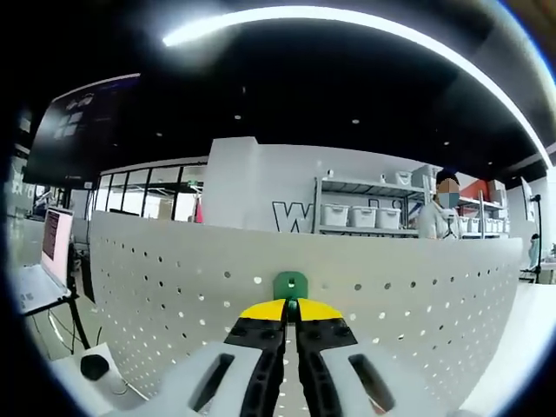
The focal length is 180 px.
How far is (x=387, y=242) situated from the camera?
125 mm

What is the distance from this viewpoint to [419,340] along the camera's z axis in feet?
0.353

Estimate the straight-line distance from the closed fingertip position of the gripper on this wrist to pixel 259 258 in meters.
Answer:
0.040

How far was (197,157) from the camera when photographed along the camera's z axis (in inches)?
132.03

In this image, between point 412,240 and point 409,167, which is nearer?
point 412,240

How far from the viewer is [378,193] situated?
8.219 feet

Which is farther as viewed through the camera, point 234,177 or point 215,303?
point 234,177

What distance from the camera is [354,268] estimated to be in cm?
12.5

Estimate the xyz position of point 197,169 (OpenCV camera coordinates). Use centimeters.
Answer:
(-184.3, -87.2, 332.5)

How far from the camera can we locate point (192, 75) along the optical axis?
5.353ft

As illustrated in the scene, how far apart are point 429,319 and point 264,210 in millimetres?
2608

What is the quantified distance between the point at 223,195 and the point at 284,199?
91.9 centimetres

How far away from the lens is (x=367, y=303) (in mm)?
120

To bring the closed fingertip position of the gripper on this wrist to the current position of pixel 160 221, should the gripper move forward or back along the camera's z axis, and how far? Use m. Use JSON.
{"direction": "forward", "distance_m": 0.020}

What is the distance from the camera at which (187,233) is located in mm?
142

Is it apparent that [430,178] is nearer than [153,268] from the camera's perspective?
No

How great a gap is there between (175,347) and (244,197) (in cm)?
258.7

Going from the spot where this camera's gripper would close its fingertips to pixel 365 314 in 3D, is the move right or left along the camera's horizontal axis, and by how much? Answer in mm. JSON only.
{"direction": "right", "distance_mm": 49}

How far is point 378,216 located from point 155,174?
14.906ft

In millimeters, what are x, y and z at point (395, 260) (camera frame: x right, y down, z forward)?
(83, 37, 122)

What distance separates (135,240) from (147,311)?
0.269ft

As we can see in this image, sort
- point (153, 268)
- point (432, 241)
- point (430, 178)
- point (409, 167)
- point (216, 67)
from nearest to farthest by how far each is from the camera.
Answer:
point (432, 241) < point (153, 268) < point (216, 67) < point (430, 178) < point (409, 167)

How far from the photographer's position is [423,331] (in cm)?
10.8

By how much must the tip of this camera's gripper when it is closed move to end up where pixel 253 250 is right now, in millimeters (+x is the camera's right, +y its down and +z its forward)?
(-38, -27, 7)

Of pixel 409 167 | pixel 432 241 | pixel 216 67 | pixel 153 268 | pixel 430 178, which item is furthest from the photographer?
pixel 409 167

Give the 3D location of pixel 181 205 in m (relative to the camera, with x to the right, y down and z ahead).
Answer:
(-2.170, -0.149, 3.254)

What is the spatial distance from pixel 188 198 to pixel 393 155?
153.61 inches
